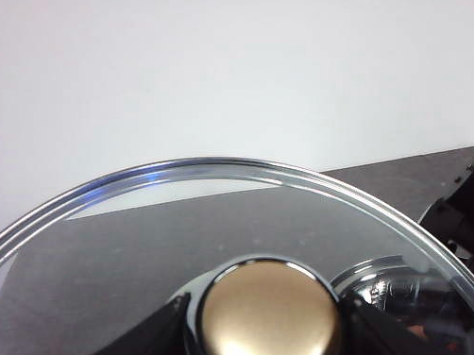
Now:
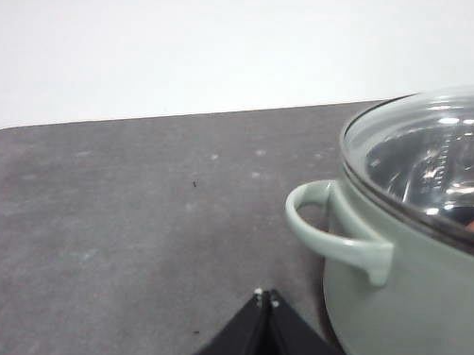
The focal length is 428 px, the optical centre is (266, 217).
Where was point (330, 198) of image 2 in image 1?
out of view
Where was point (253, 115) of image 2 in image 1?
[249, 194]
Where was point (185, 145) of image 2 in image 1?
[196, 236]
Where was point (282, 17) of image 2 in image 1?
[267, 117]
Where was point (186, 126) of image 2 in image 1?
[195, 212]
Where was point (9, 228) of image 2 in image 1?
[77, 337]
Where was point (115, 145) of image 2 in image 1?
[141, 239]
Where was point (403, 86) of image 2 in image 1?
[373, 155]
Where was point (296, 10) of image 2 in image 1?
[278, 111]
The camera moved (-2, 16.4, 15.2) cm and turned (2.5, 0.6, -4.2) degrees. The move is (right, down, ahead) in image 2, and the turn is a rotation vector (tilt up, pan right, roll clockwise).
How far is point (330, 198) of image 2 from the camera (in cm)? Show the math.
Match in image 1: out of view, so can't triangulate
Depth ≈ 24.9 cm
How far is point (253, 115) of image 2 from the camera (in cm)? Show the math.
Match in image 1: (249, 194)
Lens distortion: small
Corrected for the turn = (249, 194) rotated by (-2.5, -0.6, 4.2) degrees = (246, 211)
Disparity in y = 211 - 115 = 96 px
Pixels from centre = 211 - 217 = -6 px
Depth = (focal length · move down - pixels from centre · move ahead) / disparity = (428 · 16.4 - (-6) · 15.2) / 96 = (7019.2 - (-91.2)) / 96 = 7110.4 / 96 = 74.1 cm
